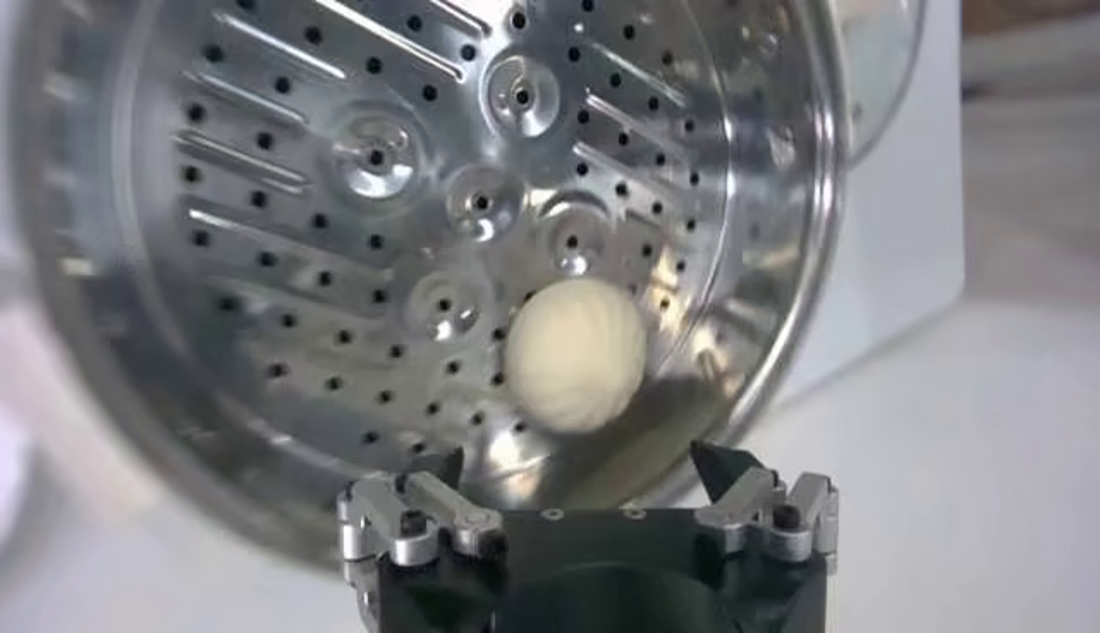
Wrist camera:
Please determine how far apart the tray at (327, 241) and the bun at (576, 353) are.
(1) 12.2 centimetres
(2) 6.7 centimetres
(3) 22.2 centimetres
1
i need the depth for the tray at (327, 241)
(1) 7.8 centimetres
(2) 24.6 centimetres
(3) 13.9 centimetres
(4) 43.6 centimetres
2
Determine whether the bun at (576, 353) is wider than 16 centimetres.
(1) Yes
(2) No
2
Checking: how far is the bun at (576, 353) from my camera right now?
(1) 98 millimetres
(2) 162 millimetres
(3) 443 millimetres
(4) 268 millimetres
4
